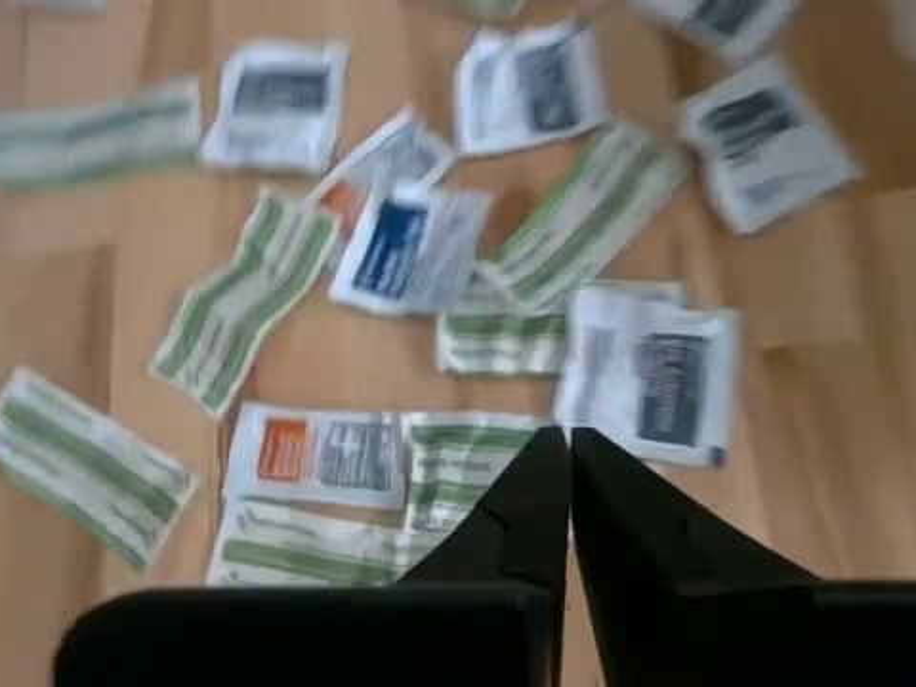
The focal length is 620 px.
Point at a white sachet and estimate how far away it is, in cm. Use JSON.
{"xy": [271, 134], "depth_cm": 23.9}
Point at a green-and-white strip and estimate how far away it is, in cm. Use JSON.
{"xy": [69, 455], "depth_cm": 21.5}
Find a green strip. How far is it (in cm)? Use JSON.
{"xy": [27, 420], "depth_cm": 21.8}
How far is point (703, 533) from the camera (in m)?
0.067
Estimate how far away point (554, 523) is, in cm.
7.0
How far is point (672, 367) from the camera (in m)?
0.205
